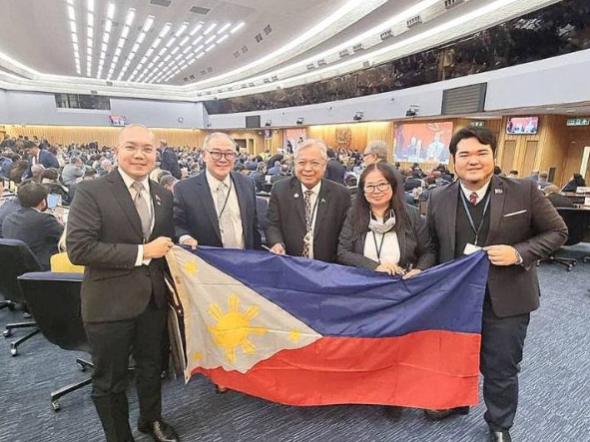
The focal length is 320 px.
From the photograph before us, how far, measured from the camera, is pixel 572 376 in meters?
2.55

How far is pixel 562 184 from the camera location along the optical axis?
37.2 feet

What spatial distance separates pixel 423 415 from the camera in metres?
2.18

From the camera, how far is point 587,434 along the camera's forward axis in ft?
6.64

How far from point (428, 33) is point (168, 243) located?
11618mm

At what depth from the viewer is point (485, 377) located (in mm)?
1849

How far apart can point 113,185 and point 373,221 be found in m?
1.49

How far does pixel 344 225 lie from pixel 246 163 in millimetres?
9754

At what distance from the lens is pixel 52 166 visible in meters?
8.80

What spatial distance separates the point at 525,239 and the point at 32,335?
3.95 metres

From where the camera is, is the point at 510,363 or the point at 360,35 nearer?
the point at 510,363

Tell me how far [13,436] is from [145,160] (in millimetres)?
1937

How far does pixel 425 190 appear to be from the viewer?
641cm

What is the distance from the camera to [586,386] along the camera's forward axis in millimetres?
2439

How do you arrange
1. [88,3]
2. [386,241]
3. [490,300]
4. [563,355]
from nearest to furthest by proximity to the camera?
[490,300]
[386,241]
[563,355]
[88,3]

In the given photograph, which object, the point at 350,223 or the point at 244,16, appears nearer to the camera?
the point at 350,223

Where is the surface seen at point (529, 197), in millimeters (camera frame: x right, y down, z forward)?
(1263, -130, 1715)

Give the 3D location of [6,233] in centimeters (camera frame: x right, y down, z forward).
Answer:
(-254, 11, 289)

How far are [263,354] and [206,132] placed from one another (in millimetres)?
29660

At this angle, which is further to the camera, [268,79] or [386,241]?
[268,79]

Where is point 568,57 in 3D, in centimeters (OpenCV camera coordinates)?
(692, -414, 796)

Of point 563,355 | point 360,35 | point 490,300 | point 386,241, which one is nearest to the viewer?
point 490,300

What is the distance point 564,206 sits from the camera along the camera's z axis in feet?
15.6
